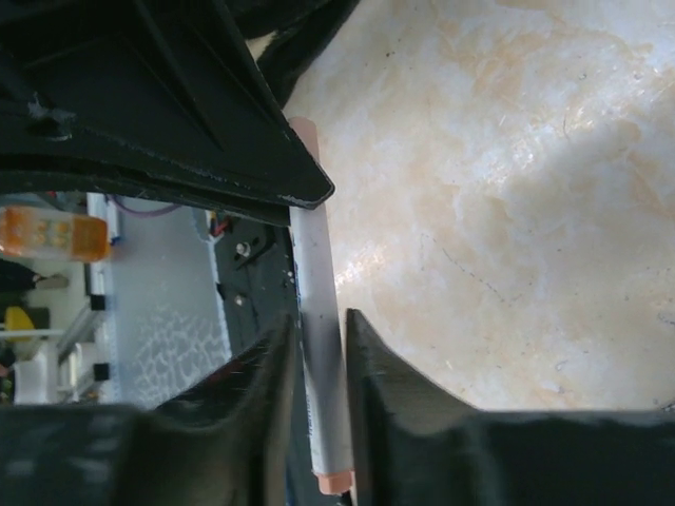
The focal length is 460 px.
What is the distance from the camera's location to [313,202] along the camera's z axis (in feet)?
0.470

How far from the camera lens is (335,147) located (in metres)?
0.357

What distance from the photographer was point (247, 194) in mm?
139

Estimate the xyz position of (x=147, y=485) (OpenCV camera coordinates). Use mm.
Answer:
(-18, 22, 43)

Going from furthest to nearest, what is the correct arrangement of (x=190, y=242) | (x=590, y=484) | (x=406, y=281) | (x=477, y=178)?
(x=190, y=242) > (x=406, y=281) > (x=477, y=178) > (x=590, y=484)

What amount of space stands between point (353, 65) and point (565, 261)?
0.216 meters

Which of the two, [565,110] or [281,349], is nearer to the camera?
[281,349]

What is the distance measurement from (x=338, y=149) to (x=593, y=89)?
18.4 centimetres

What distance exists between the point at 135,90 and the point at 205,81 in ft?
0.067

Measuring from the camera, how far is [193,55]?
5.15 inches

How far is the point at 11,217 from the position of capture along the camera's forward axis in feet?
2.195

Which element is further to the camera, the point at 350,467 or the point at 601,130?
the point at 601,130

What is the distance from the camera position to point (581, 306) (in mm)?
215

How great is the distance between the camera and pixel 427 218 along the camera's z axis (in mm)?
287

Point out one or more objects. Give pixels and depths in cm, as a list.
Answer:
- tan cap (307, 132): 14.8 cm

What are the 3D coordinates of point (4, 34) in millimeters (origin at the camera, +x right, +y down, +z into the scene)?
(-72, -47, 97)

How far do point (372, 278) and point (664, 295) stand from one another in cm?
17.1

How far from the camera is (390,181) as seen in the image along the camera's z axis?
0.312 m
